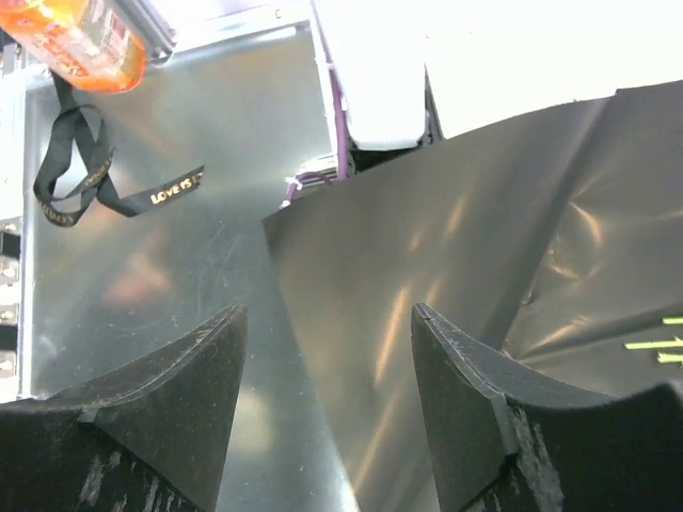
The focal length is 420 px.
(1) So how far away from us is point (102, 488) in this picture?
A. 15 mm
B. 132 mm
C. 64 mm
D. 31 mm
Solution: C. 64 mm
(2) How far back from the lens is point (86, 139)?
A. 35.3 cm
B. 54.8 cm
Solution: B. 54.8 cm
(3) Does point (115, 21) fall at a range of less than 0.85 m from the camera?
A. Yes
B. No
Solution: A. Yes
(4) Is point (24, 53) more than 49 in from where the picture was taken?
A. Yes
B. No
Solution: B. No
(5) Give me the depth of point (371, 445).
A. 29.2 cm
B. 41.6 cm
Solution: B. 41.6 cm
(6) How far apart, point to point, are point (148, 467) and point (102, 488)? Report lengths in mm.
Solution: 11 mm
